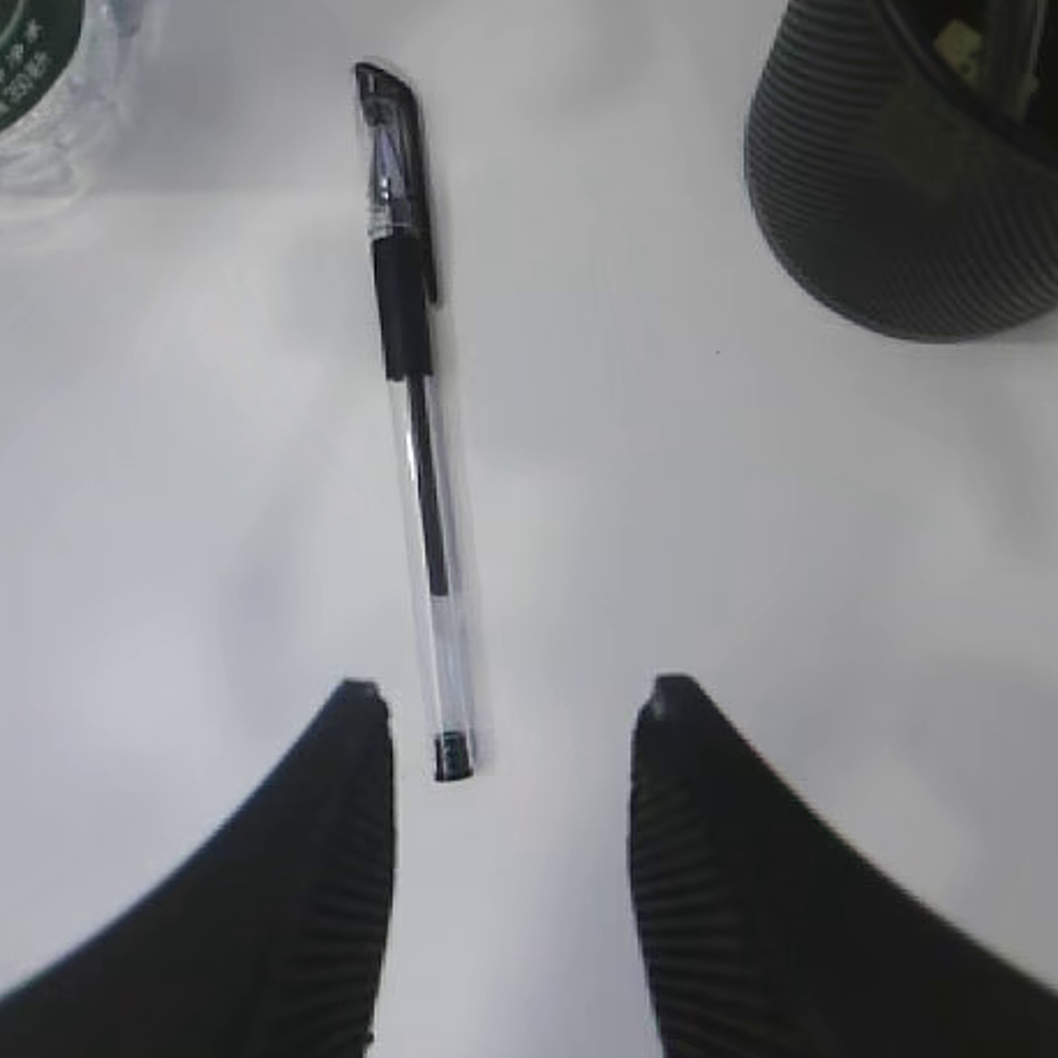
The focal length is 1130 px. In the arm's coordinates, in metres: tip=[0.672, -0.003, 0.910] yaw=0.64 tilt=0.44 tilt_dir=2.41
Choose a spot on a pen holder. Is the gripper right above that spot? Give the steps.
Pen holder: pixel (936, 218)
Where the gripper would land: (549, 598)
Offset right in the picture: about 0.061 m
Offset up in the picture: about 0.063 m
Picture right, in the arm's axes = (cos(yaw), sin(yaw)) = (cos(0.64), sin(0.64)) = (0.802, 0.597)
Picture up, in the arm's axes = (-sin(yaw), cos(yaw)) = (-0.597, 0.802)
Move = offset right * picture right + offset up * picture up = 0.061 * (0.802, 0.597) + 0.063 * (-0.597, 0.802) = (0.011, 0.087) m
Target = tip + move = (0.672, -0.003) + (0.011, 0.087) = (0.683, 0.084) m
Distance to move = sqrt(0.011^2 + 0.087^2) = 0.088 m
Lined up (within 0.02 m)? 0.088 >= 0.02, so no
